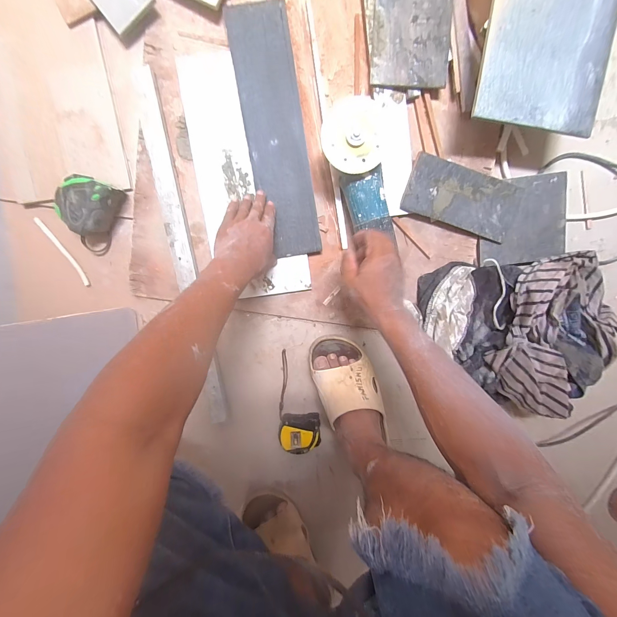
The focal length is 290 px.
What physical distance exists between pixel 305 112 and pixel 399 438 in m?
0.638

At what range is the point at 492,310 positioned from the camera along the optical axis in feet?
1.712

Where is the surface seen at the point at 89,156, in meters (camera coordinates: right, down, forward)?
(-0.367, -0.255, 0.477)

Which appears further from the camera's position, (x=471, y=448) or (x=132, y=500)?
(x=471, y=448)

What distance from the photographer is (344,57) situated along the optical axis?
471 mm

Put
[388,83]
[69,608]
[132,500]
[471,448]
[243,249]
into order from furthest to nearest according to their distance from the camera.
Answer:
[388,83]
[243,249]
[471,448]
[132,500]
[69,608]

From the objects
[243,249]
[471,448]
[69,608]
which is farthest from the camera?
[243,249]

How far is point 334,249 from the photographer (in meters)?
0.517

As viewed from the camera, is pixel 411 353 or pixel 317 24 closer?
pixel 411 353

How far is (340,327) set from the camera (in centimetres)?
53.7

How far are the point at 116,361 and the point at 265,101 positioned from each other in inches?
17.99

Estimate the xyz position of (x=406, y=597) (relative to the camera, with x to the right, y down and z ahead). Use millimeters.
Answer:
(62, 182, 179)

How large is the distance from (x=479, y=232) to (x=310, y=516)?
0.630m

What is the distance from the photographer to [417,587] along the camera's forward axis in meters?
0.177

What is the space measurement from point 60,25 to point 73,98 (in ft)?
0.335

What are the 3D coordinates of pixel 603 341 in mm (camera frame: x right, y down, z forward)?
(512, 57, 496)

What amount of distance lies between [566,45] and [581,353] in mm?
481

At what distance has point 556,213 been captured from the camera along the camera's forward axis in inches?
20.12

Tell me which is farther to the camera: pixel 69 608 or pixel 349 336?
pixel 349 336

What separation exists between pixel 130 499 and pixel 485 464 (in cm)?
32.0

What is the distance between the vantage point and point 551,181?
50.0cm

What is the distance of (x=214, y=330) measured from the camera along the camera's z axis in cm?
31.0

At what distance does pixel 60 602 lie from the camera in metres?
0.139
